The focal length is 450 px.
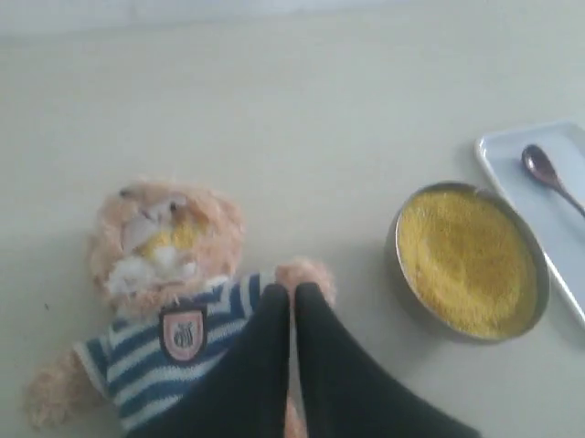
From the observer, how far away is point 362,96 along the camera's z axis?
1.922 ft

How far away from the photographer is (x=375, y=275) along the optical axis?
0.456m

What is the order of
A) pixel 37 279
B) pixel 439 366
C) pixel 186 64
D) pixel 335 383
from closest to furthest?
pixel 335 383
pixel 37 279
pixel 439 366
pixel 186 64

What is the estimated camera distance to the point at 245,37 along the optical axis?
58.7 cm

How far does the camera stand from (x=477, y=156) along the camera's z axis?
578 mm

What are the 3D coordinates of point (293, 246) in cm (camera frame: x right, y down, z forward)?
(0.3, 4.8, 45.1)

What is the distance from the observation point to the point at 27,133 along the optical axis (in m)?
0.446

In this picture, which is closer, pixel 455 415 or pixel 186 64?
pixel 455 415

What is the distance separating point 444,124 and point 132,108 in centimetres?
38.9

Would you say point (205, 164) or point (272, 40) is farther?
point (272, 40)

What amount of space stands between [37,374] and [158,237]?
0.116 meters

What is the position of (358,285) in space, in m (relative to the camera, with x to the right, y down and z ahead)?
(0.067, 0.086, 0.446)

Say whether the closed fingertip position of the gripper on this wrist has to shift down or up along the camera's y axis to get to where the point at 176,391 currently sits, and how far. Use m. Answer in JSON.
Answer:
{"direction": "down", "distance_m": 0.093}

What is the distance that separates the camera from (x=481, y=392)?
42.2 centimetres

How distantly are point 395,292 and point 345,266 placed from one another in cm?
5.6

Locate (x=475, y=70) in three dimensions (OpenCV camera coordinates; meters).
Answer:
(0.273, -0.189, 0.669)

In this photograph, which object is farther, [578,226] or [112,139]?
[578,226]

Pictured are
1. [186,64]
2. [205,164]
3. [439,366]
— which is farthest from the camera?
[186,64]

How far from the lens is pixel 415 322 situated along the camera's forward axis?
44.1 cm

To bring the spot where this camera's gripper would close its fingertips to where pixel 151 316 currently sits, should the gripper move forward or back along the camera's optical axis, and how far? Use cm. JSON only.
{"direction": "forward", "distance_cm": 18.9}

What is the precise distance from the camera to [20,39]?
495mm

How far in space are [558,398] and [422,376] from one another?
139mm

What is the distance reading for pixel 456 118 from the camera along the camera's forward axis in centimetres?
60.7

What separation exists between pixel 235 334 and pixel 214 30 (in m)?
0.409

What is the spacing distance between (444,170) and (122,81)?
0.392 metres

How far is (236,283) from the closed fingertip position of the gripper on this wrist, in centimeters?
23.4

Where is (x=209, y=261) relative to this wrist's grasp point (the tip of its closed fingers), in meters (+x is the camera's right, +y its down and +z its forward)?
(-0.062, 0.015, 0.214)
